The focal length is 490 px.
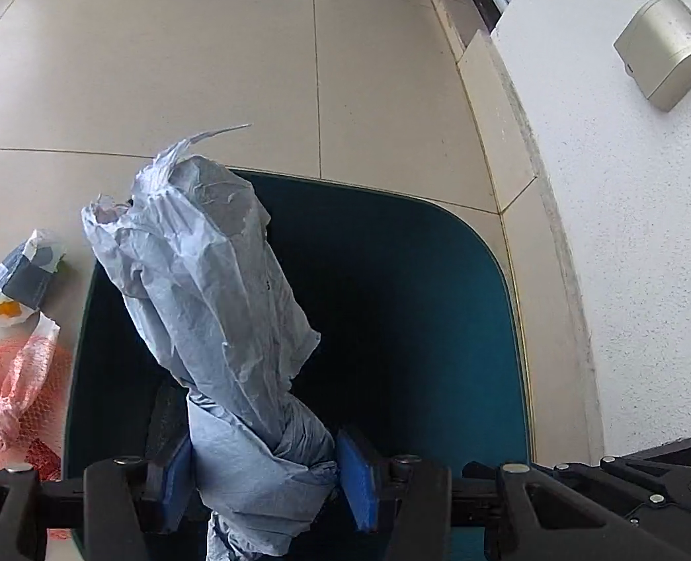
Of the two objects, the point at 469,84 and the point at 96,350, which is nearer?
the point at 96,350

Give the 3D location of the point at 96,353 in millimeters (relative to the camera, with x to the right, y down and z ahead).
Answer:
(-113, 33, 202)

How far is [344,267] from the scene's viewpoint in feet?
1.06

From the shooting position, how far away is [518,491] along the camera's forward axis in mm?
84

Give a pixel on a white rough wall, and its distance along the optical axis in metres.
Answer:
(670,242), 0.432 metres

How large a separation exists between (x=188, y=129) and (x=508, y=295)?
52.4 centimetres

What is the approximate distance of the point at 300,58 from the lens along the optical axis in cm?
77.5

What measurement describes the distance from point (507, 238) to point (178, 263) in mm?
665

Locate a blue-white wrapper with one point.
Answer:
(21, 281)

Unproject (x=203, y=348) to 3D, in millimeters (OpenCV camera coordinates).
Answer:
(-32, 15, 108)

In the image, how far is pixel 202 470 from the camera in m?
0.12

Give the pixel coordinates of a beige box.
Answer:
(666, 50)

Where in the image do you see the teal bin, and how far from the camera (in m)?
(478, 273), 0.291 m

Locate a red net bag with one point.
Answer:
(18, 399)

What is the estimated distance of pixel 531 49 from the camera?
2.262 feet

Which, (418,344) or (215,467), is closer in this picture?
(215,467)

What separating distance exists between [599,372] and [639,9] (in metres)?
0.42

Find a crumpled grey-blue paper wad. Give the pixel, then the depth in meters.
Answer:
(220, 308), 0.106 meters

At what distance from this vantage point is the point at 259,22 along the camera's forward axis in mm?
798

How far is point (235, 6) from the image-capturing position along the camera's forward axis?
807 millimetres

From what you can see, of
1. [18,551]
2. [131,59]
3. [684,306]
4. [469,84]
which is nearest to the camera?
[18,551]

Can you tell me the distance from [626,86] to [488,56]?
34.3cm

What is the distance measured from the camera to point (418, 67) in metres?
0.86
